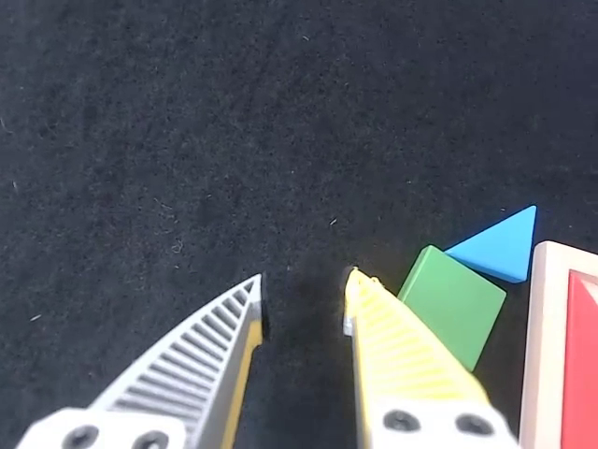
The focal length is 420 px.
Estimate the true distance between the green square seen at (452,303) and the blue triangle seen at (501,244). No need to be exact.
4 cm

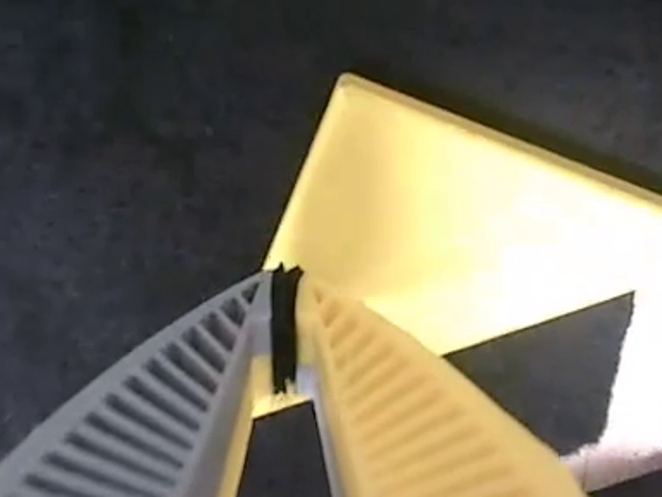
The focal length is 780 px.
Estimate the true distance between the yellow triangle seen at (476,240) and the spot at (226,427). No need to be exact.
5 cm

